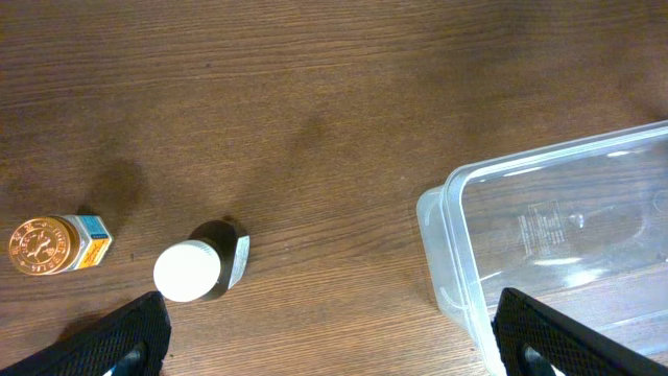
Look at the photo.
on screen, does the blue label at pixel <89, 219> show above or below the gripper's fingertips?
Above.
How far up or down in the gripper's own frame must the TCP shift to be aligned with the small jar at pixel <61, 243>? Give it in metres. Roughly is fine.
Down 0.06 metres.
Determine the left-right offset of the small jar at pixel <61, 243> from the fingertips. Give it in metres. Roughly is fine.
Left 0.18 metres.
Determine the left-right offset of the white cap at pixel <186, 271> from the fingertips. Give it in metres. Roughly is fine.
Left 0.07 metres.
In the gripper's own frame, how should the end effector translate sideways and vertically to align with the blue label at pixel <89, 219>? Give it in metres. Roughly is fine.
Left 0.19 metres, then down 0.06 metres.
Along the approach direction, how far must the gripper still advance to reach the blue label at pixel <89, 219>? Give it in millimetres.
149 millimetres.
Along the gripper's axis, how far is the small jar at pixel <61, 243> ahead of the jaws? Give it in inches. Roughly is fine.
4 inches.
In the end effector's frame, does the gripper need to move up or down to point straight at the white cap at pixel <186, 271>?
Down.
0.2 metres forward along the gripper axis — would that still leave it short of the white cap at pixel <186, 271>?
No.
